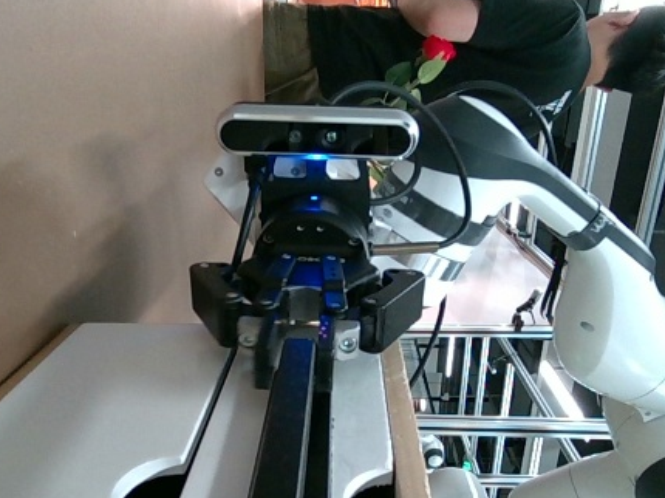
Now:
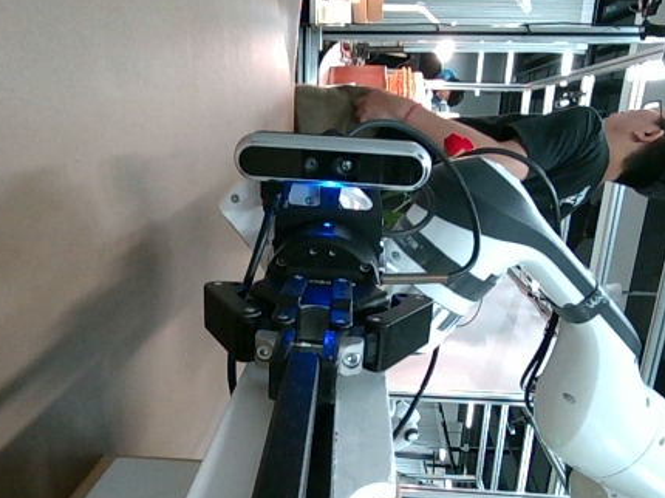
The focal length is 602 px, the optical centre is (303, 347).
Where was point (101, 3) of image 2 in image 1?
out of view
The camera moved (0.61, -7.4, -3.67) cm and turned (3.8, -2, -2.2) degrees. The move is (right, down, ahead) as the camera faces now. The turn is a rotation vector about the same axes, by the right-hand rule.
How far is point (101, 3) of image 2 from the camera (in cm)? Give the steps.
Same point in image 1: out of view, so can't triangulate
Depth ≈ 38.7 cm
